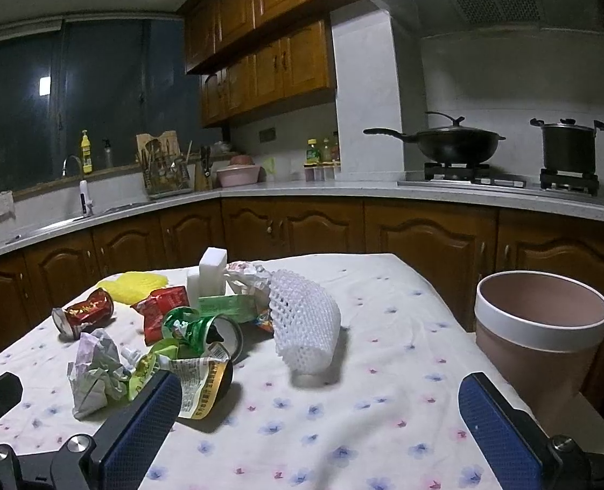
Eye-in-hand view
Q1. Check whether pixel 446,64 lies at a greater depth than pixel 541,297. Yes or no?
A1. yes

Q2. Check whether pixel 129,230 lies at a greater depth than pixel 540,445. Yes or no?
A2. yes

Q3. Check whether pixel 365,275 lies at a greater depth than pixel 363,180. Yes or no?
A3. no

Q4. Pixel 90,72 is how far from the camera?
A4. 1.7 meters

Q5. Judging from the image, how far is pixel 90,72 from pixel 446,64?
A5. 2.2 meters

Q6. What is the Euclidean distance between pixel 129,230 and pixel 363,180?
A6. 1.1 meters

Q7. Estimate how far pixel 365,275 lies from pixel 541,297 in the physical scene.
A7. 0.3 meters

